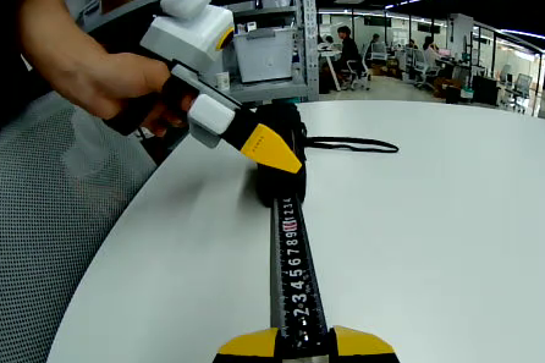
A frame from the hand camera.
Q: Would a 5.3 centimetres slot accommodate the tape measure seen at 297,308 widthwise?
A: Yes
